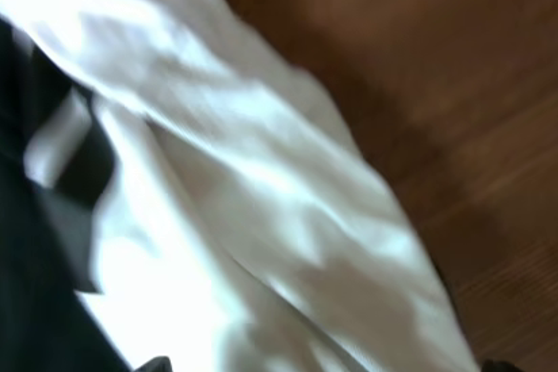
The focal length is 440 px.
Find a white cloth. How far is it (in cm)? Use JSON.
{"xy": [267, 280], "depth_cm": 12.1}
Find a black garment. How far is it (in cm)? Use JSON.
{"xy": [38, 361], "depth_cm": 15.9}
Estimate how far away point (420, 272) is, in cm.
13.1
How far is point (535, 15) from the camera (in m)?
0.187
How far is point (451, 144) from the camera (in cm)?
17.8
